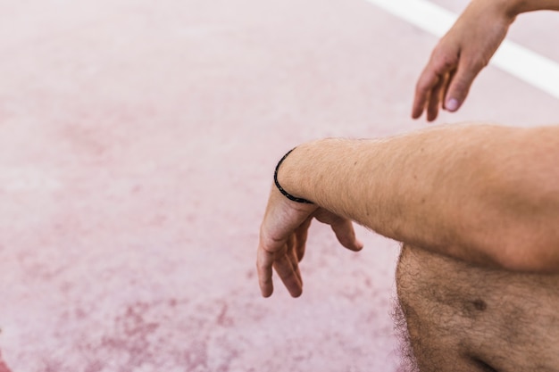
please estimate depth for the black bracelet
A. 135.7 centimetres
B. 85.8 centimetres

B

